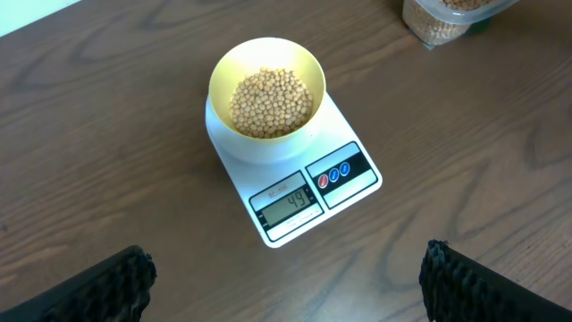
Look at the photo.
Hey, is the hand aimed at the pale-yellow bowl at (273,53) to within about 1 in? Reply YES or NO. NO
How far must you still advance to be level with the pale-yellow bowl in inches? 10.9
Tell me the gap between the fingertips and the white scale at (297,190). Use inches. 9.1
